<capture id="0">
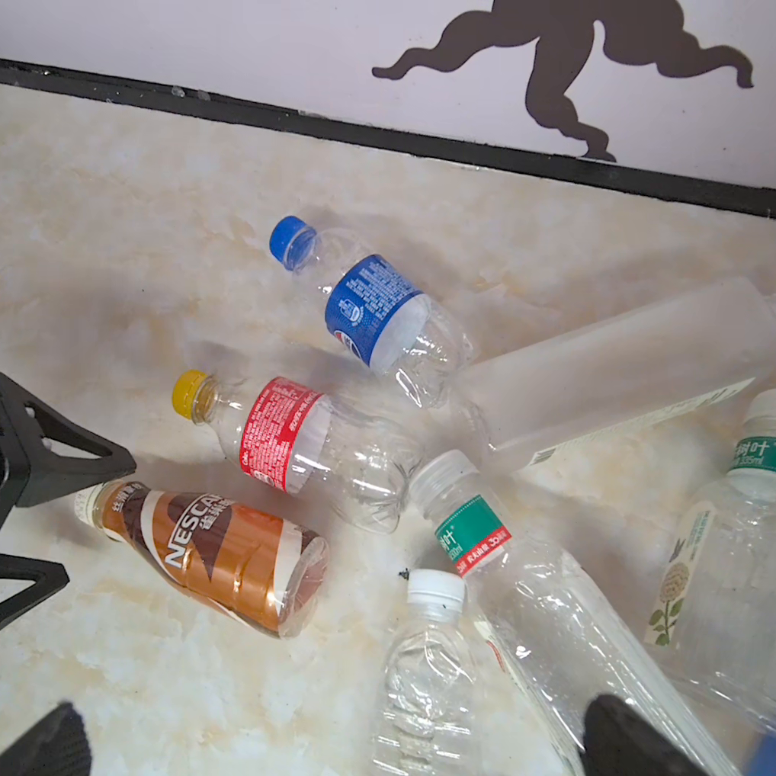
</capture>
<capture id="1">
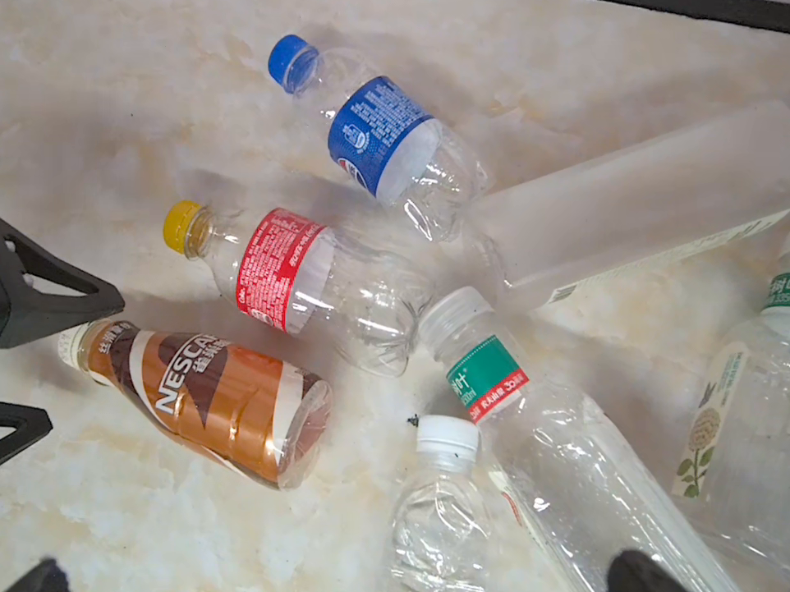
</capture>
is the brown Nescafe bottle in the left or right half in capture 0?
left
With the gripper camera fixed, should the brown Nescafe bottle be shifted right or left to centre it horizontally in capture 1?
right
